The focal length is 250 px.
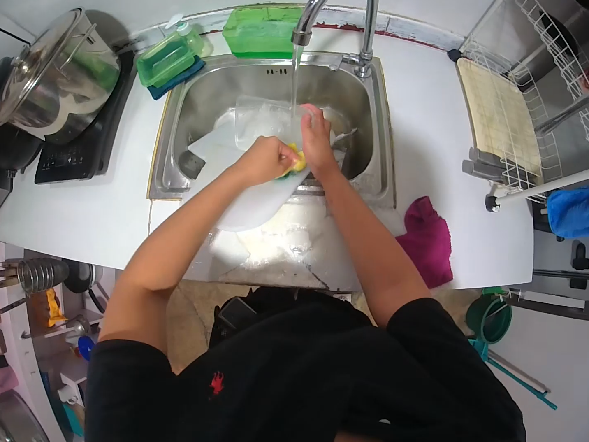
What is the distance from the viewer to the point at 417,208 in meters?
0.413

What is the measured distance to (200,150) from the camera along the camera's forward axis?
1.679 ft

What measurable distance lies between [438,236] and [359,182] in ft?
0.571

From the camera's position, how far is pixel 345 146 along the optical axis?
613mm

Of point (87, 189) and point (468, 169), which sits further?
point (87, 189)

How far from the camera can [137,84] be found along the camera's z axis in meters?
0.473

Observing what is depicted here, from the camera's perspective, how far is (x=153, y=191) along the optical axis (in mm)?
440

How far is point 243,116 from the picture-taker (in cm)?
52.7

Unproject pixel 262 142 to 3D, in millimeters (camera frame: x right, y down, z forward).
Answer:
(-50, -125, 387)

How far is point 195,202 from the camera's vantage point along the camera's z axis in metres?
0.312

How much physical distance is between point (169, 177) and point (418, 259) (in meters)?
0.492

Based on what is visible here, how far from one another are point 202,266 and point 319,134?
0.305m

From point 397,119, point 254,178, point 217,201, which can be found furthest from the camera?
point 397,119

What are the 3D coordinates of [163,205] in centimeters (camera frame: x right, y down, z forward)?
(-25.1, -3.1, 43.7)

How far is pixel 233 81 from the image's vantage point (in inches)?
21.25

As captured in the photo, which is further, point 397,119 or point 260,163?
point 397,119

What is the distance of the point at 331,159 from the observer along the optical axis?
40.8 cm

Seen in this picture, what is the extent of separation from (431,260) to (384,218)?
0.376 ft

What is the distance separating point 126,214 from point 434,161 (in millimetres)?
624

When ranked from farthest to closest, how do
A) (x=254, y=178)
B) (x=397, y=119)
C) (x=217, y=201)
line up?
(x=397, y=119) > (x=254, y=178) > (x=217, y=201)

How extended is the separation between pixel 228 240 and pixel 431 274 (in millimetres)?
362

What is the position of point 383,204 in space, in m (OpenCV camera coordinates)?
(0.158, -0.030, 0.426)
